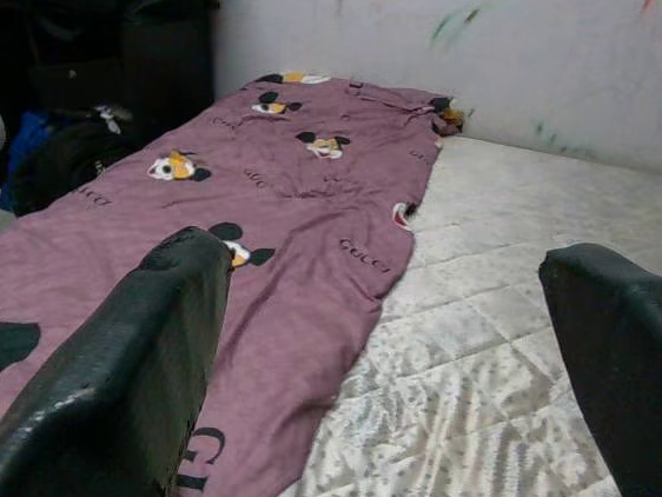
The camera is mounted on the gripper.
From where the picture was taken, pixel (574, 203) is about 98.1 centimetres away.
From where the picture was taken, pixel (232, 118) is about 116.4 centimetres away.
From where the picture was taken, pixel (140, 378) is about 6.2 centimetres away.
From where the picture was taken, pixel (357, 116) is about 120.7 centimetres away.
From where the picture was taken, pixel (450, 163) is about 111.2 centimetres away.
